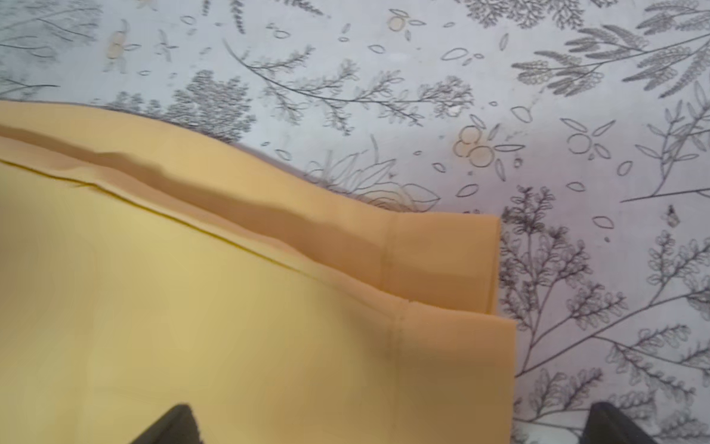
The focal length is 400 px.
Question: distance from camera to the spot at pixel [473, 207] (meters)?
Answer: 0.157

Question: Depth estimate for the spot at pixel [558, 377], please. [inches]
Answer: 5.4

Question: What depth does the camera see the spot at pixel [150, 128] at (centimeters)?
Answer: 21.2

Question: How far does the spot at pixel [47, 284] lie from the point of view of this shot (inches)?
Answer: 7.9

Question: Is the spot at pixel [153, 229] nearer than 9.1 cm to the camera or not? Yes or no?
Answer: No.

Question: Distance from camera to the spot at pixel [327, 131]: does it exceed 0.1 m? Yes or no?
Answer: Yes.

